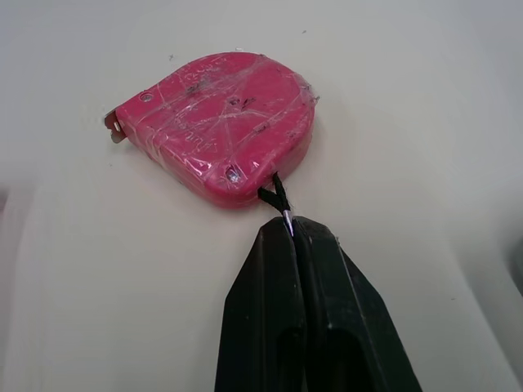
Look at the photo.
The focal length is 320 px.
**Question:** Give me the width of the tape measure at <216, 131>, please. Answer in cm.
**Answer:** 6.2 centimeters

